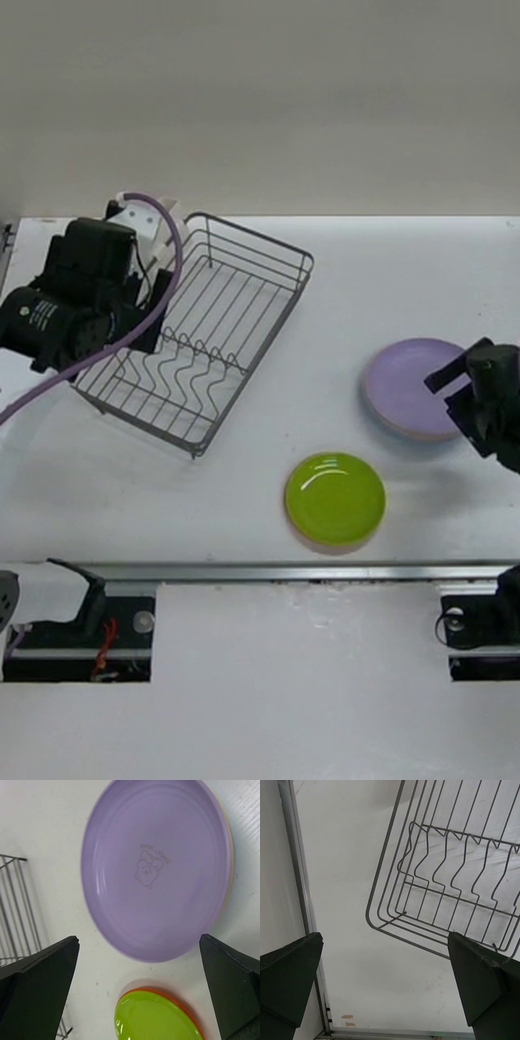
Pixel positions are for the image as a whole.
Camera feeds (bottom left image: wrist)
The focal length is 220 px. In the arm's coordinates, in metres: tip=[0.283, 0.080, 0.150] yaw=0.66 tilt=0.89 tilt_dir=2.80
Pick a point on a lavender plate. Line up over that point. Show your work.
Lavender plate: at (156, 867)
Where the gripper would land: (194, 916)
Error right in the image ≈ -0.050 m
Error up in the image ≈ 0.054 m
Image right, in the arm's axes = (cos(yaw), sin(yaw)) = (cos(0.66), sin(0.66)) = (0.790, 0.613)
Image up, in the arm's axes = (-sin(yaw), cos(yaw)) = (-0.613, 0.790)
Move = error right × image right + error up × image up = -0.050 × (0.790, 0.613) + 0.054 × (-0.613, 0.790) = (-0.073, 0.012) m
Target = tip + move = (0.283, 0.080) + (-0.073, 0.012) = (0.210, 0.092) m
Distance to move = √((-0.073)² + 0.012²) = 0.074 m
Lined up to begin with (within 0.02 m)? 0.074 ≥ 0.02, so no
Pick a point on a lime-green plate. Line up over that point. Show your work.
Lime-green plate: at (153, 1018)
Where the gripper would land: (194, 916)
Error right in the image ≈ -0.062 m
Error up in the image ≈ -0.155 m
Image right, in the arm's axes = (cos(yaw), sin(yaw)) = (cos(0.66), sin(0.66)) = (0.790, 0.613)
Image up, in the arm's axes = (-sin(yaw), cos(yaw)) = (-0.613, 0.790)
Move = error right × image right + error up × image up = -0.062 × (0.790, 0.613) + (-0.155) × (-0.613, 0.790) = (0.046, -0.160) m
Target = tip + move = (0.283, 0.080) + (0.046, -0.160) = (0.329, -0.080) m
Distance to move = √(0.046² + (-0.160)²) = 0.166 m
Lined up to begin with (within 0.02 m)? 0.166 ≥ 0.02, so no
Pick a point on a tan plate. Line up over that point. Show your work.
Tan plate: at (232, 850)
Where the gripper would land: (194, 916)
Error right in the image ≈ 0.038 m
Error up in the image ≈ 0.065 m
Image right, in the arm's axes = (cos(yaw), sin(yaw)) = (cos(0.66), sin(0.66)) = (0.790, 0.613)
Image up, in the arm's axes = (-sin(yaw), cos(yaw)) = (-0.613, 0.790)
Move = error right × image right + error up × image up = 0.038 × (0.790, 0.613) + 0.065 × (-0.613, 0.790) = (-0.010, 0.075) m
Target = tip + move = (0.283, 0.080) + (-0.010, 0.075) = (0.273, 0.155) m
Distance to move = √((-0.010)² + 0.075²) = 0.076 m
Lined up to begin with (within 0.02 m)? 0.076 ≥ 0.02, so no
